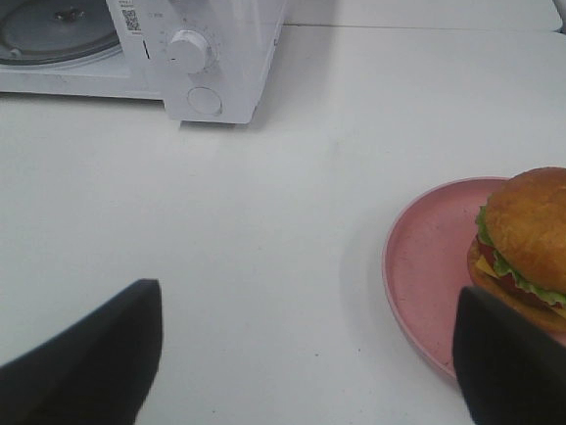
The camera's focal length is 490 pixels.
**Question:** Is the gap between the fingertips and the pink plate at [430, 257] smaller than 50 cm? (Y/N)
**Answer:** Y

